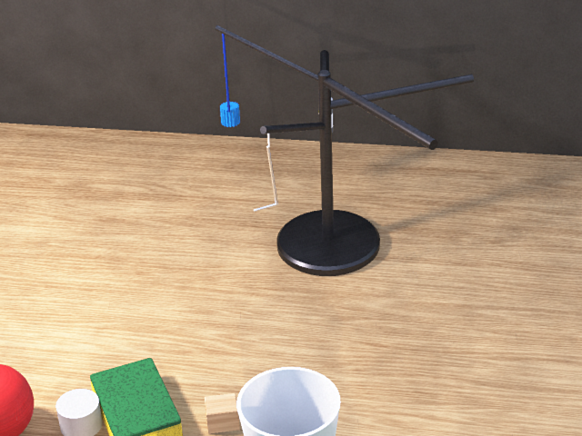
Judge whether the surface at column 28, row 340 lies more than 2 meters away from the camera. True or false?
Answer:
false
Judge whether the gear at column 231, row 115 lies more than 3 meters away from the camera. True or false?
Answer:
false
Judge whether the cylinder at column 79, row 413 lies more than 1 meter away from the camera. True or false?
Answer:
true
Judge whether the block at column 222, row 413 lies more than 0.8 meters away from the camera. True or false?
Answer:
true
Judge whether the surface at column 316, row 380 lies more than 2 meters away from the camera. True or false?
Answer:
false
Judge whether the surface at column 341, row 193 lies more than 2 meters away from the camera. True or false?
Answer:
false
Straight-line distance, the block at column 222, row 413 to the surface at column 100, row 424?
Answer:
0.12 meters
